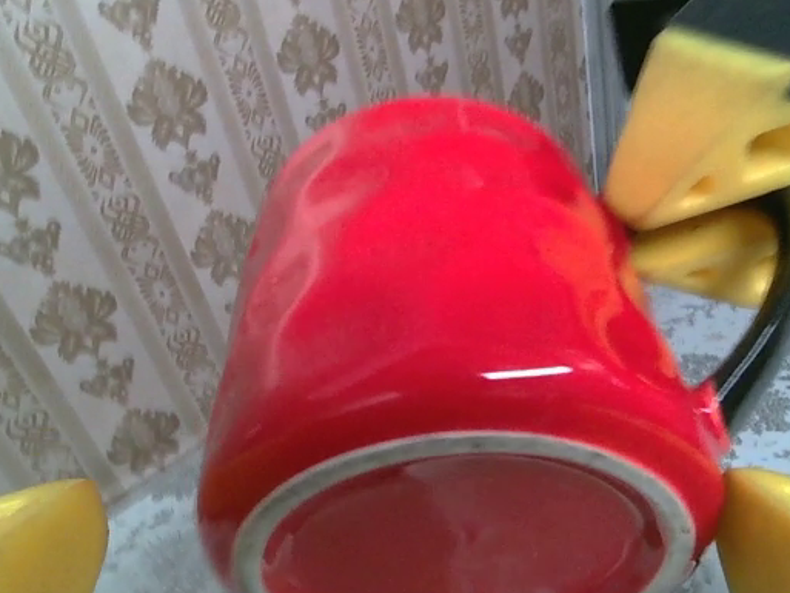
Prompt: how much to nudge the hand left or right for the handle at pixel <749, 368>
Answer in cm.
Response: 5.8 cm right

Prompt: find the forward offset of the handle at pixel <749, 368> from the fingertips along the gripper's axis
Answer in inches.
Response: Around 0.5 in

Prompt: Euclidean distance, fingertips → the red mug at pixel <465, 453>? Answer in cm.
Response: Around 2.3 cm

